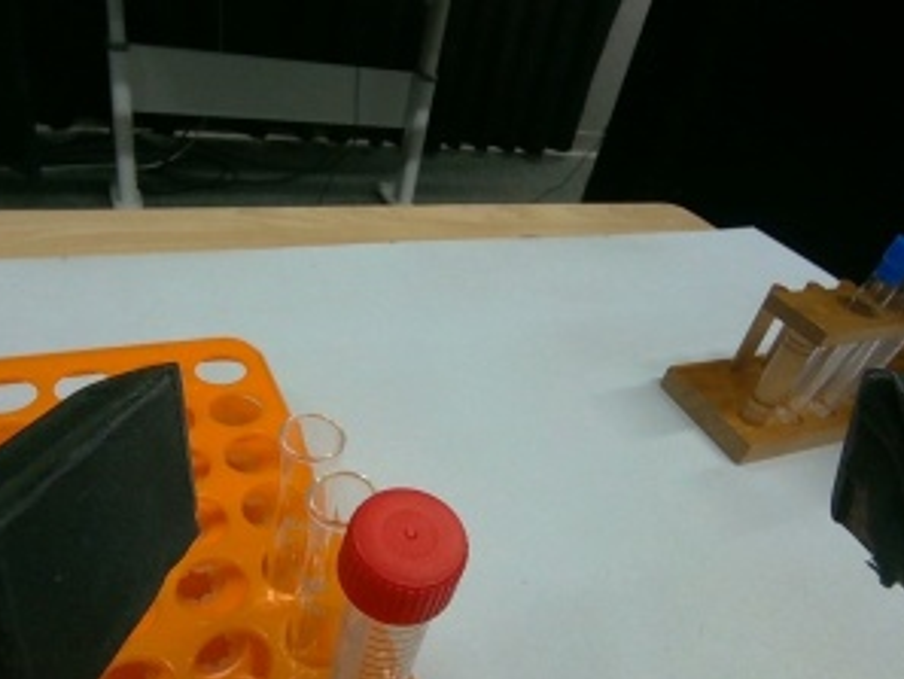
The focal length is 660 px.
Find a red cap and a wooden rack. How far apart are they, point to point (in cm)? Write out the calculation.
Red cap: pixel (403, 555), depth ≈ 10.4 cm
Wooden rack: pixel (732, 391), depth ≈ 37.1 cm
Offset in the image plane ≈ 16.8 cm
Depth offset = 37.1 - 10.4 = 26.7 cm
Total distance = √(offset in the image plane² + depth offset²) = √(16.8² + 26.7²) = 31.5 cm
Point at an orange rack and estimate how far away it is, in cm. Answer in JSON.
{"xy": [202, 674], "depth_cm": 15.7}
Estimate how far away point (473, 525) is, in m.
0.274
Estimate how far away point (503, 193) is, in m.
2.290
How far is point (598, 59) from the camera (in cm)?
251.1
